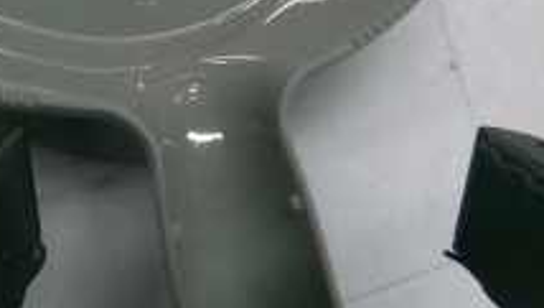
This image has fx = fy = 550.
Do you think the spot at x=240, y=128 or the spot at x=202, y=14 is closer to the camera? Answer in a sentence.

The spot at x=240, y=128 and the spot at x=202, y=14 differ in depth, and the closer of them is the spot at x=240, y=128.

What's the range from the camera to the spot at x=158, y=138 (inches)? Answer in a sentence.

From the look of it, the spot at x=158, y=138 is 3.8 inches from the camera.

How far is the spot at x=202, y=14 located from the spot at x=275, y=166 (inches)? Answer in a sentence.

The actual distance between the spot at x=202, y=14 and the spot at x=275, y=166 is close to 1.8 inches.

